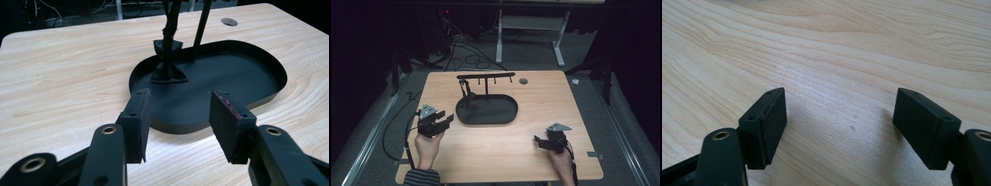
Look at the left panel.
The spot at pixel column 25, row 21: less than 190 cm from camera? yes
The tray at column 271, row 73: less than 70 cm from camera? yes
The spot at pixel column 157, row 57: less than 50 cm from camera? yes
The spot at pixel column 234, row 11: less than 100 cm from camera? yes
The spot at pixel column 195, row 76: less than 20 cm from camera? no
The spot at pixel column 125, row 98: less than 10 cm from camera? no
